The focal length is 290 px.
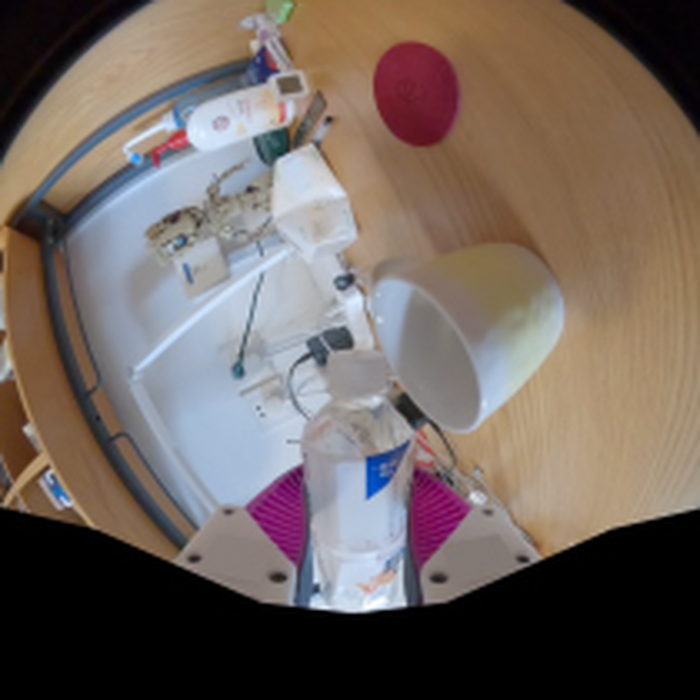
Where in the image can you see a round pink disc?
(418, 91)

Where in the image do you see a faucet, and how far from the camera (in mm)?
[208,225], 339 mm

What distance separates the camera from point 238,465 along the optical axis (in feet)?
1.677

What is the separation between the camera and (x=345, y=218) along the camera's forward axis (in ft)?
0.981

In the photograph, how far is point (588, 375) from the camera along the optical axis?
129 millimetres

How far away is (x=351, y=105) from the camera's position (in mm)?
192

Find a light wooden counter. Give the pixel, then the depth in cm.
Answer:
(598, 345), 11.6 cm

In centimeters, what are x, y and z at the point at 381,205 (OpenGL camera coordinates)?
(2.9, 13.7, -25.0)

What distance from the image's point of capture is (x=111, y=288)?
0.409 m

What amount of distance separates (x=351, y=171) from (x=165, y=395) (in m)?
0.482

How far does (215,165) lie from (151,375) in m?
0.428

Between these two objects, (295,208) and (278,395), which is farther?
(278,395)

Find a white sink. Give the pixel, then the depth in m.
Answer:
(165,361), 0.456 m

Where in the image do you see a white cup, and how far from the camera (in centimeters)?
[481, 325], 10.5 centimeters

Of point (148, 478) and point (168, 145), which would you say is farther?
point (148, 478)

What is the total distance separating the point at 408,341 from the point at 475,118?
148 millimetres

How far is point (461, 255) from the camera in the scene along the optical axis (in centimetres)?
13.2

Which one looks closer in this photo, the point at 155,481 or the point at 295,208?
the point at 295,208

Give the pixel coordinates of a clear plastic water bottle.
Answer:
(358, 461)

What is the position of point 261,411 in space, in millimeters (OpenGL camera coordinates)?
(-163, -113, -512)

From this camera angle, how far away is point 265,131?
0.290 m

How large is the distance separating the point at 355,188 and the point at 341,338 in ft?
0.751

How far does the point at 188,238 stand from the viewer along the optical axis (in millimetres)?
324
